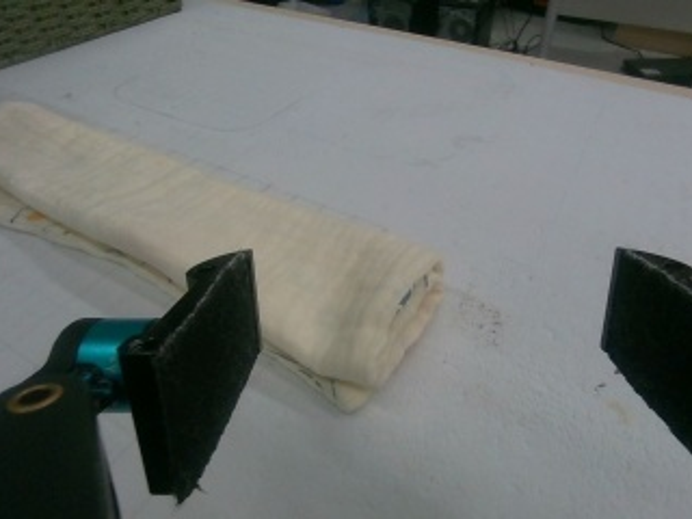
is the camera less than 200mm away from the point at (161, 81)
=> No
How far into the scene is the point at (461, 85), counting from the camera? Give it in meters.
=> 0.374m
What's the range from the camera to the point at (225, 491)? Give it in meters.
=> 0.155m
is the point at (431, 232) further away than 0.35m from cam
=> No
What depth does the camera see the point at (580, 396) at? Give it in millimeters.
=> 170mm
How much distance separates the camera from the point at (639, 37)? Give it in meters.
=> 2.130m
